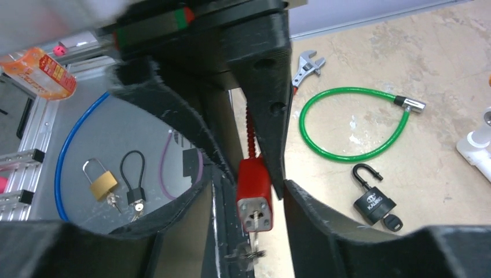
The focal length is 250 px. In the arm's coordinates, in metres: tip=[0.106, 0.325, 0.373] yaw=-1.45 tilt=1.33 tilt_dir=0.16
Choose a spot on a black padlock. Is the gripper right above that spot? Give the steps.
Black padlock: at (374, 205)
Where the gripper would land: (246, 186)
Error right in the picture ~ 0.168 m
Error up in the picture ~ 0.069 m (measured parallel to the ground, though from here the point appears below the landing spot)
Picture right, in the arm's axes = (cos(yaw), sin(yaw)) = (cos(-1.45), sin(-1.45)) = (0.121, -0.993)
Picture up, in the arm's axes = (-sin(yaw), cos(yaw)) = (0.993, 0.121)
Move = error right * picture right + error up * picture up = 0.168 * (0.121, -0.993) + 0.069 * (0.993, 0.121) = (0.089, -0.158) m
Target = tip + move = (0.106, 0.325) + (0.089, -0.158) = (0.195, 0.167) m
Length of the move = sqrt(0.089**2 + (-0.158)**2) = 0.181 m
Lined up (within 0.02 m)? 0.181 >= 0.02, so no
